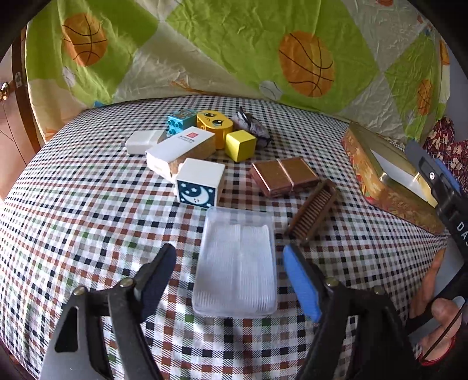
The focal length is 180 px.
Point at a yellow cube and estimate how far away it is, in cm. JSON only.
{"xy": [241, 144], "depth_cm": 19.9}
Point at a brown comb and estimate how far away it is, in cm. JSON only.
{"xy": [313, 214], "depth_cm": 16.1}
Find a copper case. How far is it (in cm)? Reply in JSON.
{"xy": [283, 175], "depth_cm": 18.5}
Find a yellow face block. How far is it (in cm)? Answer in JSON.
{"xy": [214, 123], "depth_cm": 21.4}
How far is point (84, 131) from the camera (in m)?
0.253
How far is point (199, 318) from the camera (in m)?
0.102
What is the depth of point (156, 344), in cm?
8.5
